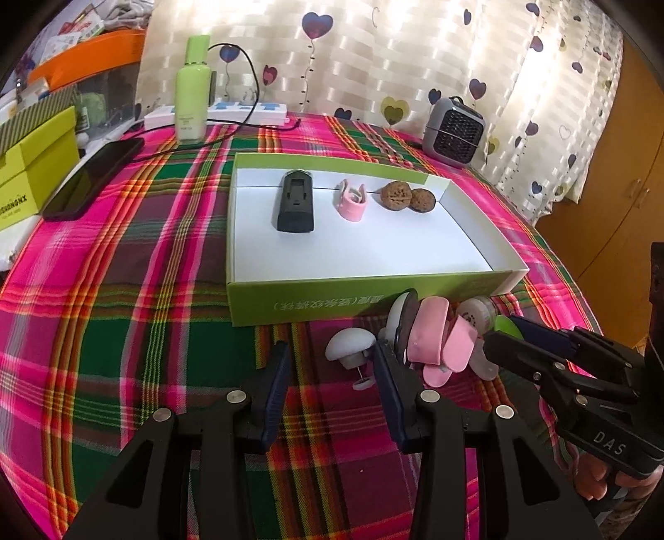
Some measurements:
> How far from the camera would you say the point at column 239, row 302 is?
About 11.2 cm
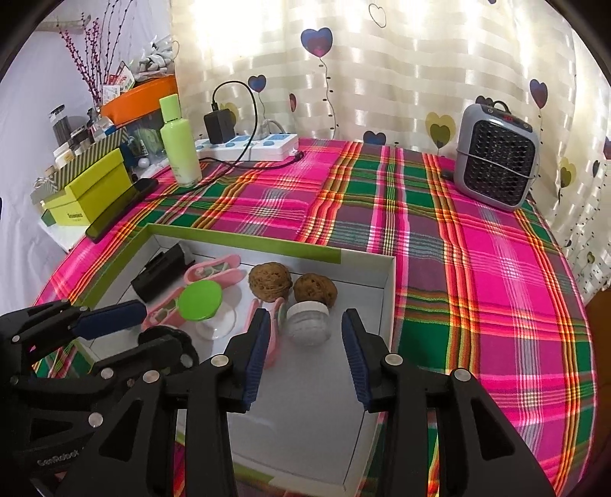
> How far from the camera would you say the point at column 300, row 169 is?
About 33.1 cm
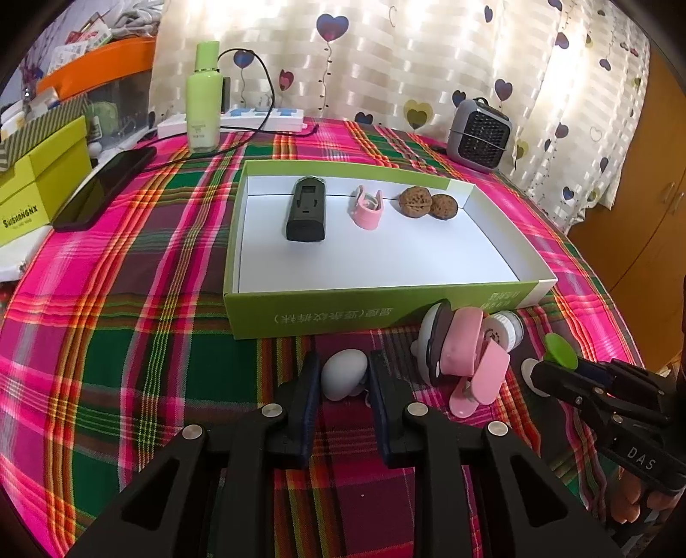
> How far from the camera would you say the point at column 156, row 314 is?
About 12.6 cm
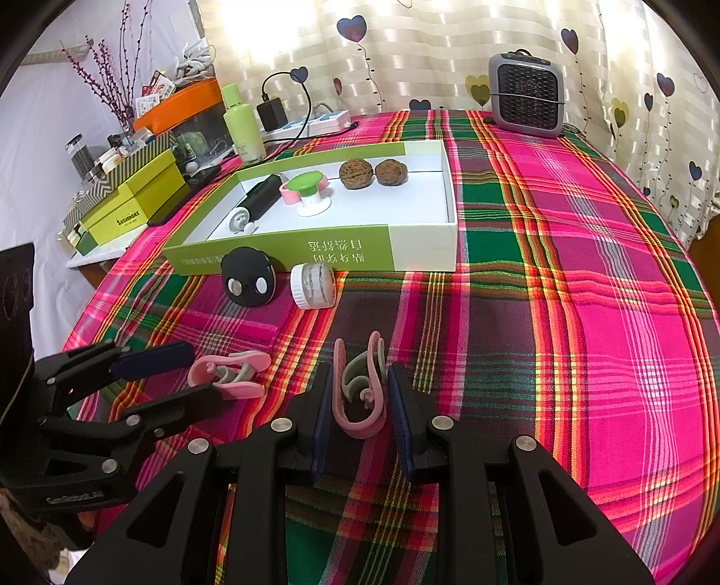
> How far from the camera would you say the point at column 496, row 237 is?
About 17.2 cm
